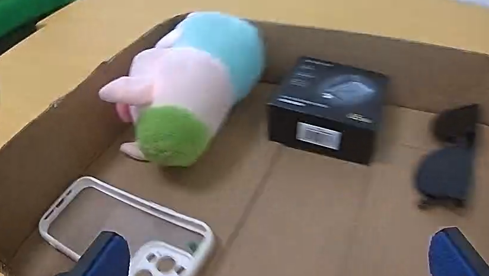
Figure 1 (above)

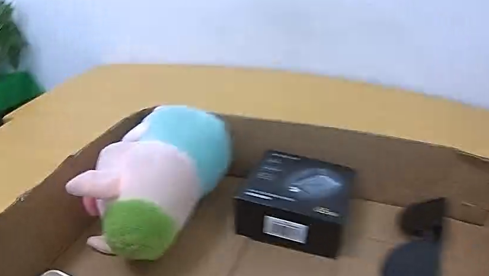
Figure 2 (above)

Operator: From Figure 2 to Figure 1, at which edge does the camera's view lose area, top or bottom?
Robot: top
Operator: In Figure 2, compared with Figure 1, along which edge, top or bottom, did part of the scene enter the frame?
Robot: top
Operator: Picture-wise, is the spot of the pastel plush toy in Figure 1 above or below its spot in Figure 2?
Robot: above
